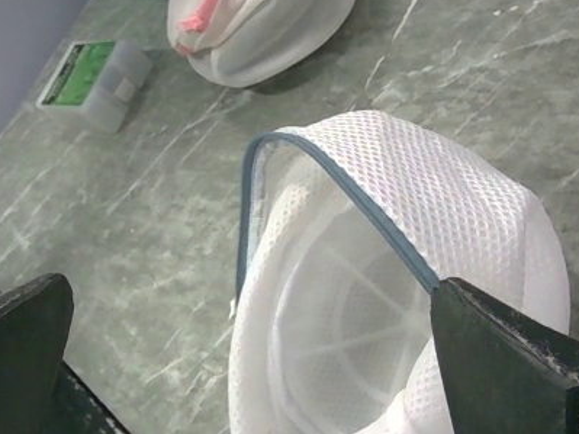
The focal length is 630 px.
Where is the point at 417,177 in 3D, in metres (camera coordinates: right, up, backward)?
(0.053, 0.016, -0.262)

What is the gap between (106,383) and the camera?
46.4 centimetres

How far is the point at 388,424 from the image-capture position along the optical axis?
0.871 ft

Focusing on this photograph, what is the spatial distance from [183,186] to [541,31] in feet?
0.945

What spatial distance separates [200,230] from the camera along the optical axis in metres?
0.479

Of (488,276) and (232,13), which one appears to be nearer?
(488,276)

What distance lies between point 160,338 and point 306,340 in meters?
0.138

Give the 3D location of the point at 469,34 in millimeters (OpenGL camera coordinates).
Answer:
(118, 120, -414)

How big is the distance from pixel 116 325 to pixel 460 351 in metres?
0.402

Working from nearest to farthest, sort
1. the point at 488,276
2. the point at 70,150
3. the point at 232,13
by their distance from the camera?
the point at 488,276
the point at 232,13
the point at 70,150

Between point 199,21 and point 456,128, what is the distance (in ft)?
0.628

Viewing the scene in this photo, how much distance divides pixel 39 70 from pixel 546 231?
71.4 centimetres

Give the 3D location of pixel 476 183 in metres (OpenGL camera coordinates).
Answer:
(0.079, 0.014, -0.268)

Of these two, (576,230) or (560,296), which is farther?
(576,230)

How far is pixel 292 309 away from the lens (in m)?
0.369

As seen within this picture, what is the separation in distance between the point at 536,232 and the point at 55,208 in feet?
1.608

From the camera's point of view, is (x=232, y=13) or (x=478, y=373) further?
(x=232, y=13)

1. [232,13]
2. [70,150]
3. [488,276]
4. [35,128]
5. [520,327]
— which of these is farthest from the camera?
[35,128]

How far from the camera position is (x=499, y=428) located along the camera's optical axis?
106mm

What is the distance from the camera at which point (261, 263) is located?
300 mm

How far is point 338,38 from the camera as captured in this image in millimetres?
487

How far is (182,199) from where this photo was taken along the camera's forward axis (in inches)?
20.04

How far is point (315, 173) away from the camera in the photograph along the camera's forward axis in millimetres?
299
